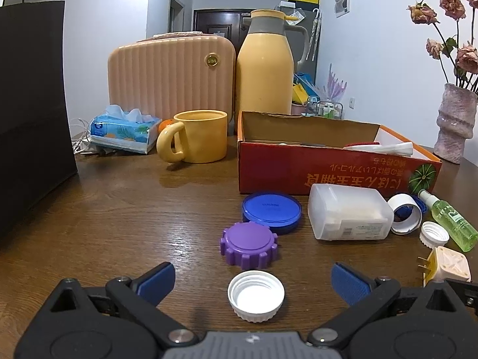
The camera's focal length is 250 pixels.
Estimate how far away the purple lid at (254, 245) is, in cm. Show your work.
Actual size ≈ 5.1 cm
Opposite edges: (220, 245), (277, 245)
Apparent size = 277 − 220 = 57 px
Distance = focal length × actual size ÷ apparent size = 250 × 5.1 ÷ 57 = 22.4 cm
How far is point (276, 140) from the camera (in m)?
0.51
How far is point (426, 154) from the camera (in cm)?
34.6
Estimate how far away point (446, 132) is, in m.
0.56
